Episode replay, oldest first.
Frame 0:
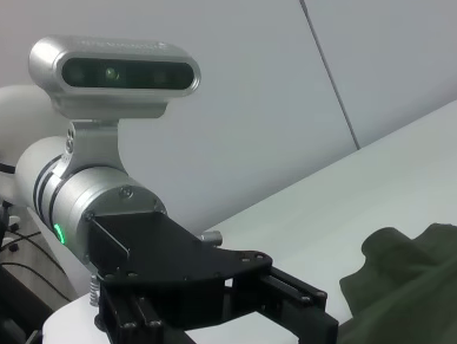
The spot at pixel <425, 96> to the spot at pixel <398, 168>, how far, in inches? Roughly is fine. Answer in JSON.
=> {"answer_in": 7}
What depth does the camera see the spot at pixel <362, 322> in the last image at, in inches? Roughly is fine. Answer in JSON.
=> {"answer_in": 21}
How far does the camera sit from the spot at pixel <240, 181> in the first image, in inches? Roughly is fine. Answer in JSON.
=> {"answer_in": 35}
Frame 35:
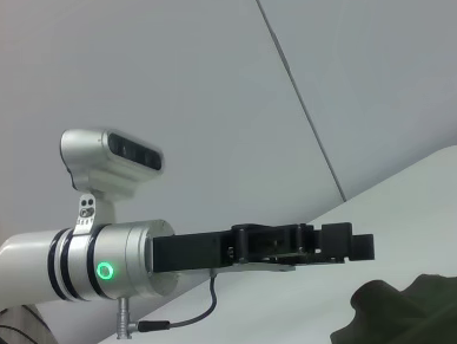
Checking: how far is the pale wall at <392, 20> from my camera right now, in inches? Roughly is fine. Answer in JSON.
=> {"answer_in": 35}
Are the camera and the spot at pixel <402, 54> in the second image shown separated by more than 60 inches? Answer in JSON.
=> {"answer": false}
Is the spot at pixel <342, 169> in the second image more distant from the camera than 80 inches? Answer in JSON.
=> {"answer": false}
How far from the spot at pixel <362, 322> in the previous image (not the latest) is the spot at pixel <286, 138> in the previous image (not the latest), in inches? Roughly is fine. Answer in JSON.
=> {"answer_in": 15}
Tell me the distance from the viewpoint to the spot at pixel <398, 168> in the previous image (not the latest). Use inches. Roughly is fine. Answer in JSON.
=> {"answer_in": 31}
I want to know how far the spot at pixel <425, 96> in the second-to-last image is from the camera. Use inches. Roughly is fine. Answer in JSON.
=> {"answer_in": 36}
